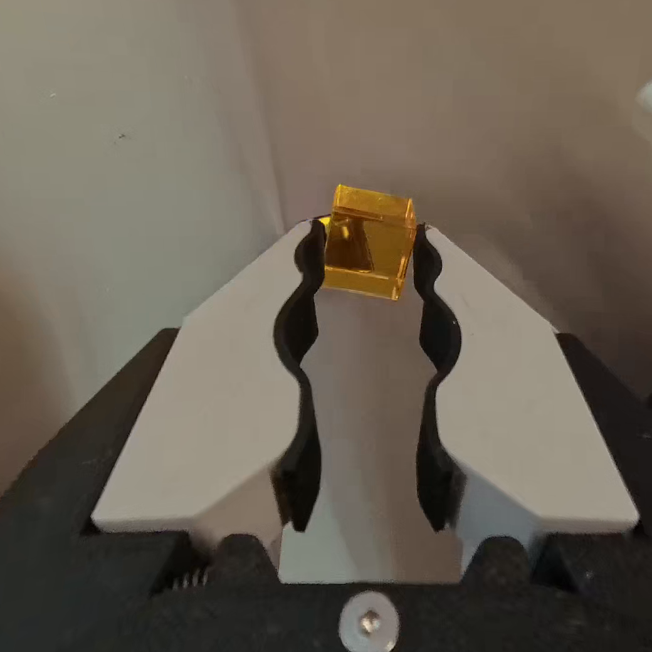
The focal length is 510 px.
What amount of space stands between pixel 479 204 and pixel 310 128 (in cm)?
9.1

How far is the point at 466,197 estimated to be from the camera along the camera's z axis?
24.1 cm

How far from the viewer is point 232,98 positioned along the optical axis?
8.54 inches

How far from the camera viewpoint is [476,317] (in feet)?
0.31

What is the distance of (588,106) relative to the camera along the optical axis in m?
0.25

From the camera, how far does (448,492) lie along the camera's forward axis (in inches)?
2.89

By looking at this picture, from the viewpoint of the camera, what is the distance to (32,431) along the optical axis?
0.682 ft

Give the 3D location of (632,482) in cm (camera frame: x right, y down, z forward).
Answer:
(4.2, 2.1, 6.6)

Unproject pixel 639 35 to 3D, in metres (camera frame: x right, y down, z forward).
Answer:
(0.182, -0.168, 0.259)

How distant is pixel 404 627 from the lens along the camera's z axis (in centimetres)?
5.3

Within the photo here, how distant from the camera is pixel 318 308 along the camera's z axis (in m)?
0.23

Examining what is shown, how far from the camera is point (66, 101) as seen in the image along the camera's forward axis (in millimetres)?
204

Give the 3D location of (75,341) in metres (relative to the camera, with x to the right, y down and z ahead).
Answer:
(-0.095, 0.004, 0.209)
